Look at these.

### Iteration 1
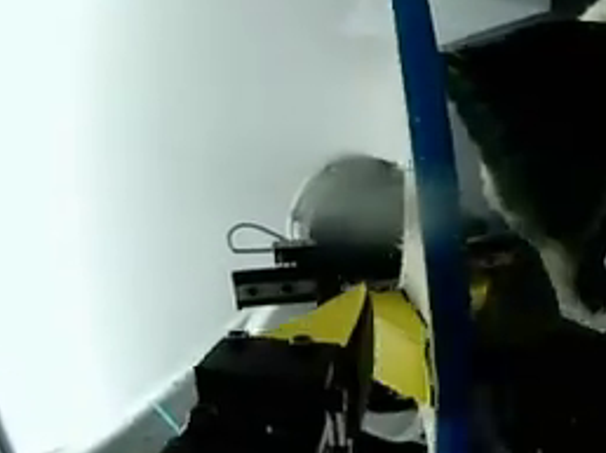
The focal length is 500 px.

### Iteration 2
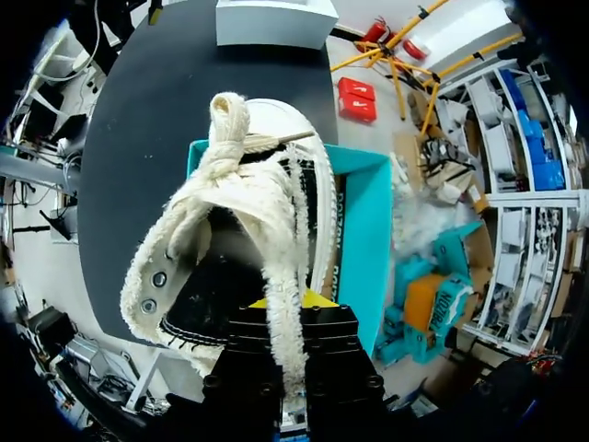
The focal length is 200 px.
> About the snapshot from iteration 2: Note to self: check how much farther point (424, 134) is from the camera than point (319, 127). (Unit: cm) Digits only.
101
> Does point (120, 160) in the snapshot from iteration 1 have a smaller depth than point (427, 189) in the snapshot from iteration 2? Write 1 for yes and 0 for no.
0
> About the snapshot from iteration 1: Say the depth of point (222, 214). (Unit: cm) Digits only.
174
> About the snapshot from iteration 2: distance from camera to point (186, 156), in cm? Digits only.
34
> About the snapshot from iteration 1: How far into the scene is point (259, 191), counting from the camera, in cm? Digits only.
171
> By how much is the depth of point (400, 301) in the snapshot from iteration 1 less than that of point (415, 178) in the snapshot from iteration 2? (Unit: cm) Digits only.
118
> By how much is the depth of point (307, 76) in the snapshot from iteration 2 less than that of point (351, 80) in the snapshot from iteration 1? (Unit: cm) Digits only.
117
